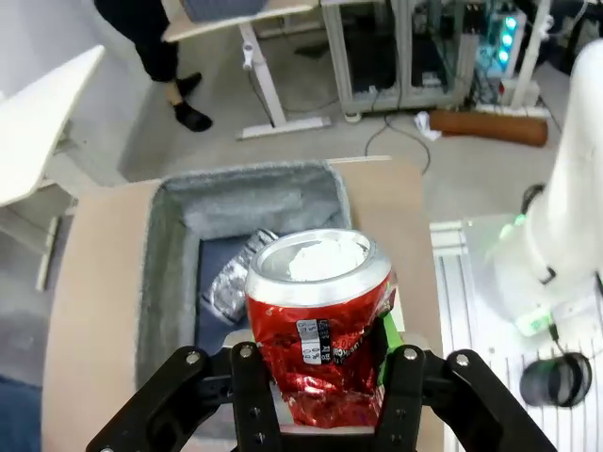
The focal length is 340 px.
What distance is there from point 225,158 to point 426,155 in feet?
3.191

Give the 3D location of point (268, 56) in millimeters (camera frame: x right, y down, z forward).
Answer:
(-208, -1118, 1996)

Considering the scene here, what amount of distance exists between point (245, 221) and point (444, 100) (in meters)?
1.429

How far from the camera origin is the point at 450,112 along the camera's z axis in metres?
1.481

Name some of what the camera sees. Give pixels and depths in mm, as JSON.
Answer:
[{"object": "red can", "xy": [320, 320], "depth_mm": 98}]

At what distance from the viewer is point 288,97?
5.855 feet

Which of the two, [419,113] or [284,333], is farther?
[419,113]

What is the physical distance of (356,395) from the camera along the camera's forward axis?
0.114 m

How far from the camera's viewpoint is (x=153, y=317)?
0.339 metres

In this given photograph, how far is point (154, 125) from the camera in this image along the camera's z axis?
1.902 m

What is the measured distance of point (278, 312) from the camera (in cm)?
9.9

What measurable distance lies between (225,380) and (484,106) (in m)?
1.843

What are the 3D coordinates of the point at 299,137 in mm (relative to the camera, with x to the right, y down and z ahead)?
(-11, -455, 1629)

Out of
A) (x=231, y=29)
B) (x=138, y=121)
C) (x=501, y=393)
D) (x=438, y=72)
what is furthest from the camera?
(x=231, y=29)

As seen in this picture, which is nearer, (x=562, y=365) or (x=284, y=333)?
(x=284, y=333)

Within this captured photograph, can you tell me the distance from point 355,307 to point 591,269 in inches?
14.72

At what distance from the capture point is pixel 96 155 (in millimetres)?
988

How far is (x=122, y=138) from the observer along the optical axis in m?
1.851
